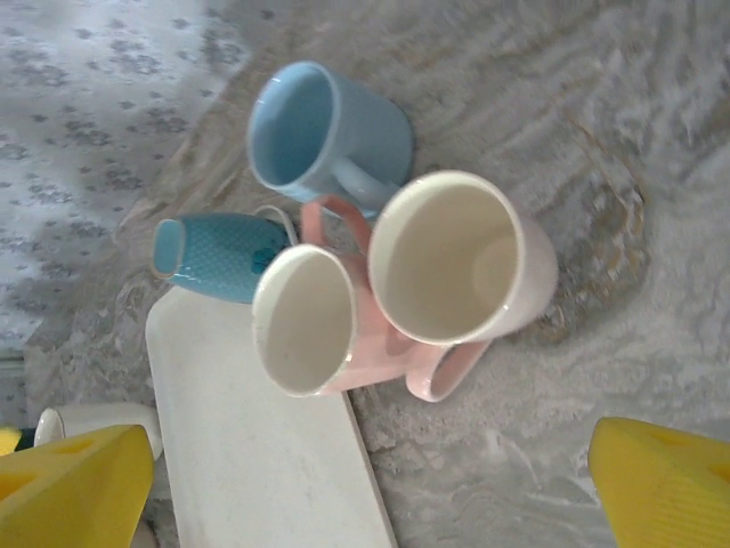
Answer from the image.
Compared with the pink mug near (325, 339), does the pink handle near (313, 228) have more room between it and the photo's bottom edge?
Yes
Pulling a blind down over this picture from the top, which disappears first: the pink mug near (325, 339) or the light blue mug near (217, 256)?
The light blue mug
